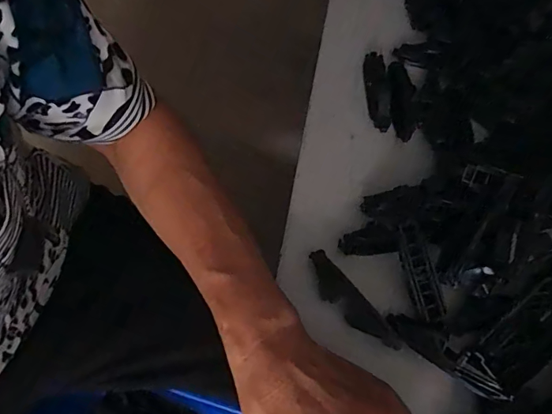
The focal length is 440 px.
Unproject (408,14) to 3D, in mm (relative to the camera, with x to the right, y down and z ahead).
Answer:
(131, -190, 438)

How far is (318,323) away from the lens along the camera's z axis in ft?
0.991

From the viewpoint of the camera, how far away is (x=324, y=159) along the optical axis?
353 millimetres

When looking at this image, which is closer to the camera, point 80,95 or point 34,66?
point 34,66

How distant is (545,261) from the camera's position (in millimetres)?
284

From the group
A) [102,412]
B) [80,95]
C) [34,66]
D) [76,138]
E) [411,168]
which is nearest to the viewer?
[34,66]

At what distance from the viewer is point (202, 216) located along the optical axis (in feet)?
0.948

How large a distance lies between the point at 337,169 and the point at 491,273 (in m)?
0.132

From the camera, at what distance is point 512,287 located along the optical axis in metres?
0.287

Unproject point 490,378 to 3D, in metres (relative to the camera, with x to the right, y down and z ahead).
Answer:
(0.129, 0.103, 0.266)

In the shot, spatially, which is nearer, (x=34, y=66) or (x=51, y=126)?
(x=34, y=66)

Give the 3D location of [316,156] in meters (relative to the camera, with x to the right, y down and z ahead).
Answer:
(0.032, -0.040, 0.354)

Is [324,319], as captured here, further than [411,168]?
No

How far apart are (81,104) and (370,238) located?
0.681 feet

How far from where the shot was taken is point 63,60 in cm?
24.9

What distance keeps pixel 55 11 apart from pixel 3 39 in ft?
0.129

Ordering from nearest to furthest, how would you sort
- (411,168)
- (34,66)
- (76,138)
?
(34,66) < (76,138) < (411,168)

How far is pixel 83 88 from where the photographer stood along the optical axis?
0.265 m

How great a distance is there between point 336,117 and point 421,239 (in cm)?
12.7

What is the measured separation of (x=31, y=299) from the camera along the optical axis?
0.384m

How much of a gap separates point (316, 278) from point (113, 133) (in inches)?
6.71

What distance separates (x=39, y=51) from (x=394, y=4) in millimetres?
344

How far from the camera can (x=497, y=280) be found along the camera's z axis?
0.290 meters
